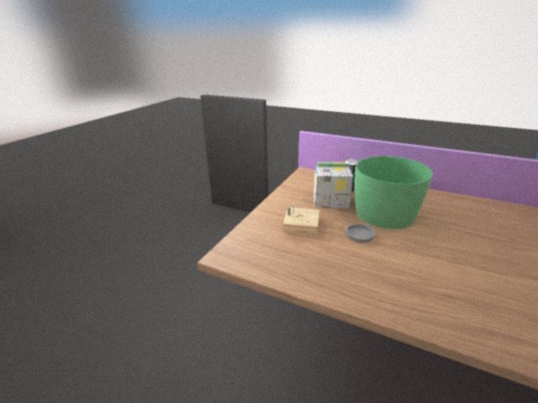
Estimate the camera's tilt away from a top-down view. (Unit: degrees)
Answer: 62
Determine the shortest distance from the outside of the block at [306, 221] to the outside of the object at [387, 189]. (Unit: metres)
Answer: 0.139
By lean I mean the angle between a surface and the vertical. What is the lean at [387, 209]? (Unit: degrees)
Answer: 7
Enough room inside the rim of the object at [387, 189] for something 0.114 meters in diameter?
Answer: yep
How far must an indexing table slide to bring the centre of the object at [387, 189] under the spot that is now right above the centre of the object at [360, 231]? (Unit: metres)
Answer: 0.191
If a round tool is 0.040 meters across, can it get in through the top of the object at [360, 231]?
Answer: yep
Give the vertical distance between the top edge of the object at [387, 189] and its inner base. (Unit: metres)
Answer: 0.177
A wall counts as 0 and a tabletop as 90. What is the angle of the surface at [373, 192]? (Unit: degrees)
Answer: 4
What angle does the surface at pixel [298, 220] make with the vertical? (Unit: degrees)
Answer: 86
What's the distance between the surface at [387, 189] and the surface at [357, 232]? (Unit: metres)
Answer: 0.177
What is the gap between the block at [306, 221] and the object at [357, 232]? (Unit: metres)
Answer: 0.096
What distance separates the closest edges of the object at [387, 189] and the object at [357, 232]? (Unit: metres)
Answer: 0.035
